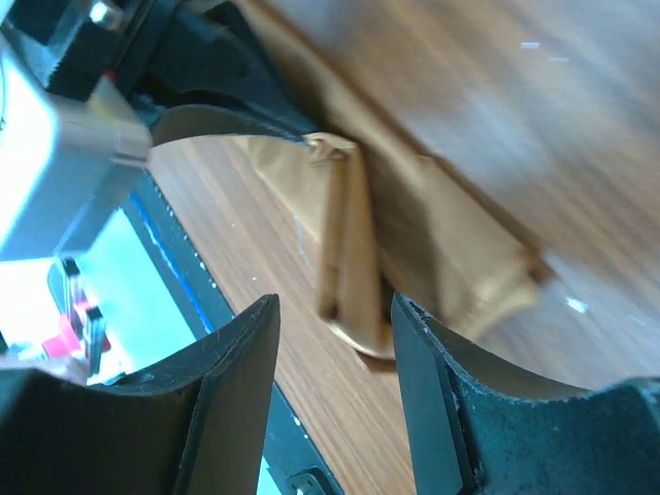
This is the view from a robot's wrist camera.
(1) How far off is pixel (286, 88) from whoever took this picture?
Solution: 0.22 m.
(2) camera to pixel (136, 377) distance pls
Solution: 0.07 m.
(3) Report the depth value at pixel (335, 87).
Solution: 0.21 m.
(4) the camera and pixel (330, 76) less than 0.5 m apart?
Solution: Yes.
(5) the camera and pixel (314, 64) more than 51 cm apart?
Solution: No.
